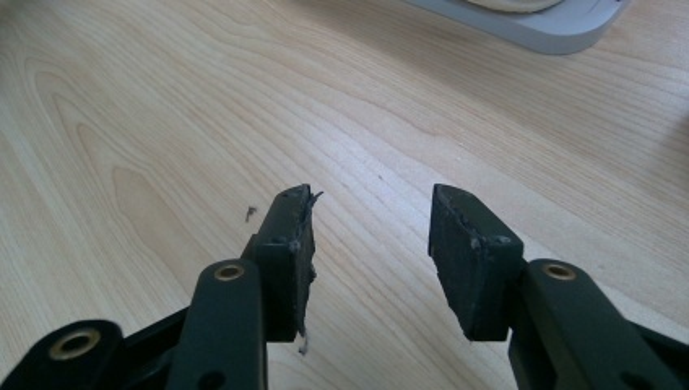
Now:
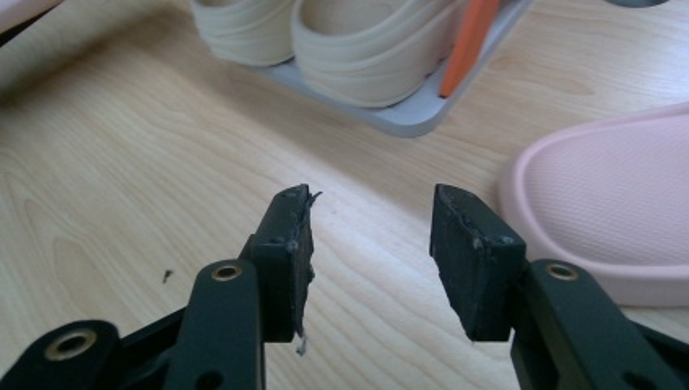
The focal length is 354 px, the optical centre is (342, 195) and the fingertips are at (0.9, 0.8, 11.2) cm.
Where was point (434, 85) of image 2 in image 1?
out of view
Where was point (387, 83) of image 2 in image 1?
out of view
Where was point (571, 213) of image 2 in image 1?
out of view
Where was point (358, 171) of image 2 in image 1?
[491, 96]
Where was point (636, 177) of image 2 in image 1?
out of view
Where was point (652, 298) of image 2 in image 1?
out of view
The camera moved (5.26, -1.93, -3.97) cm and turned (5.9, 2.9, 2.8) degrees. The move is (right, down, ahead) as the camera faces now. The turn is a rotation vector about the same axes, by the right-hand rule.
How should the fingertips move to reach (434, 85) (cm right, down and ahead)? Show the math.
Same point in image 1: out of view, so can't triangulate
Depth: about 22.5 cm
Right of the camera = (x - centre x) * depth / focal length = (434 - 342) * 22.5 / 354 = 5.8 cm
Down from the camera = (y - centre y) * depth / focal length = (85 - 195) * 22.5 / 354 = -7.0 cm
From the fingertips = (right, down, depth) - fingertips = (5.8, -7.0, 22.5) - (0.9, 0.8, 11.2) = (4.9, -7.8, 11.3) cm
Would closing now pinch that exact spot? no
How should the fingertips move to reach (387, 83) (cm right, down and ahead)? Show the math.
Same point in image 1: out of view, so can't triangulate
Depth: about 20.8 cm
Right of the camera = (x - centre x) * depth / focal length = (387 - 342) * 20.8 / 354 = 2.6 cm
Down from the camera = (y - centre y) * depth / focal length = (83 - 195) * 20.8 / 354 = -6.6 cm
From the fingertips = (right, down, depth) - fingertips = (2.6, -6.6, 20.8) - (0.9, 0.8, 11.2) = (1.7, -7.4, 9.6) cm
Would closing now pinch that exact spot? no
